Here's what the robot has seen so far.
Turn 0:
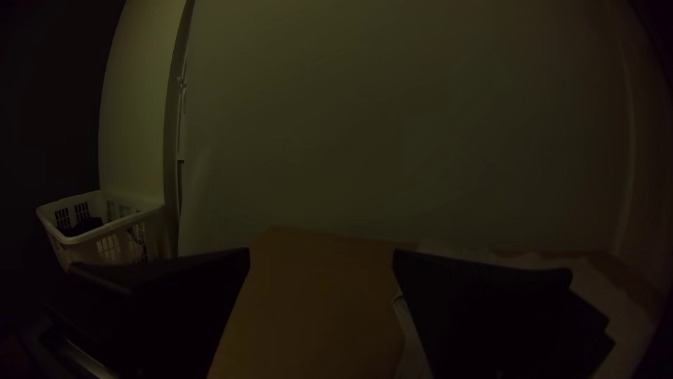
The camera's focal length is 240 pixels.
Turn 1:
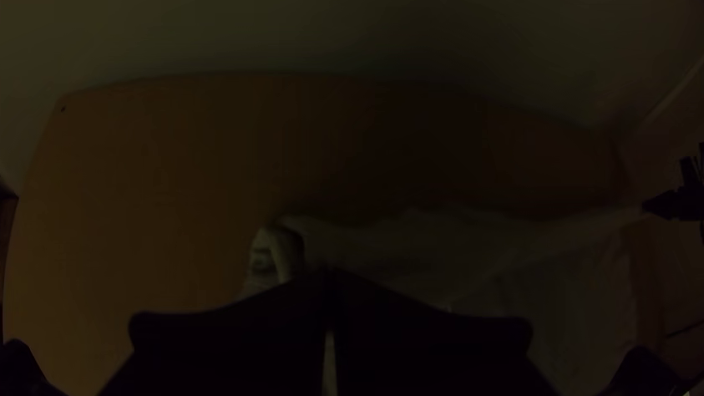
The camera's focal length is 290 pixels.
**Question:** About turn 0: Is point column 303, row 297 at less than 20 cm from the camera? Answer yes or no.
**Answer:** No

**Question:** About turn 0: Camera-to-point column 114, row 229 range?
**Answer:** 47.9 cm

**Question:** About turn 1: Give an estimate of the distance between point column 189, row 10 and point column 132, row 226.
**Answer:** 23.5 cm

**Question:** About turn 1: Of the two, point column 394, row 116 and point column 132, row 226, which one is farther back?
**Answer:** Point column 394, row 116

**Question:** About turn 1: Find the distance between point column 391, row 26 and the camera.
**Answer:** 31.5 cm

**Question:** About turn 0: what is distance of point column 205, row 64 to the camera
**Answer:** 58.7 cm

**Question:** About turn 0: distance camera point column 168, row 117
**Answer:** 64.6 cm

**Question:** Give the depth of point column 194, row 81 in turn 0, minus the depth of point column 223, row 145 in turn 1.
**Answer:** 33.5 cm

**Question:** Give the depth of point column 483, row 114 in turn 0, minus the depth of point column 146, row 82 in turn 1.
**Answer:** 20.9 cm

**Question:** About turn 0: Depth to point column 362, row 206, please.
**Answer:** 59.0 cm

